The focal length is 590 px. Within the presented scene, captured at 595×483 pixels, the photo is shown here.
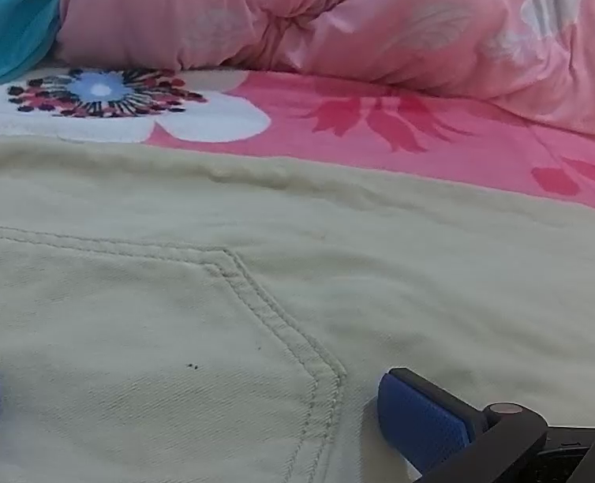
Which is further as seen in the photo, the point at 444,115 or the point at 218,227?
the point at 444,115

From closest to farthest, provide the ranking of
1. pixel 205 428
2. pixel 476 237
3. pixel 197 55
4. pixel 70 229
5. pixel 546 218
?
pixel 205 428
pixel 70 229
pixel 476 237
pixel 546 218
pixel 197 55

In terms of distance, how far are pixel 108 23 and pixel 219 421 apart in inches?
13.18

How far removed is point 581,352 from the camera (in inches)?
8.11

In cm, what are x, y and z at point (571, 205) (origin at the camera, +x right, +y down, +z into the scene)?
(16.4, -2.0, 32.5)

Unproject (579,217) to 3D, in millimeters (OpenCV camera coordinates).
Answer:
(165, -13, 317)

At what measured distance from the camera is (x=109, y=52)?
1.329ft

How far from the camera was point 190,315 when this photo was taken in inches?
6.80

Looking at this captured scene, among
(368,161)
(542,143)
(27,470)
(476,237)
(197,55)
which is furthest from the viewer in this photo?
(542,143)

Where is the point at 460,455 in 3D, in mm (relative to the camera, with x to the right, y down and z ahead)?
(26, 33, 86)

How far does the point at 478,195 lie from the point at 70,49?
11.92 inches

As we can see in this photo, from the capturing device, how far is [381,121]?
0.436m

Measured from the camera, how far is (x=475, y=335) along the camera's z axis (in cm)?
19.0

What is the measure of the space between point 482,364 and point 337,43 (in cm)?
33.6

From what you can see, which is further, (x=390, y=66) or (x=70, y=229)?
(x=390, y=66)

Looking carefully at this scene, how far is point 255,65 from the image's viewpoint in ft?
1.535

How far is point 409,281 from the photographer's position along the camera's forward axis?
208mm

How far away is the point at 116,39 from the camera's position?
1.302ft

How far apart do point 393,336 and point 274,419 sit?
50 mm

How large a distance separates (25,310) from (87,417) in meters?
0.042

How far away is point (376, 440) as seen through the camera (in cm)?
14.9

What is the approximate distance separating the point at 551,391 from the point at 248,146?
232 millimetres
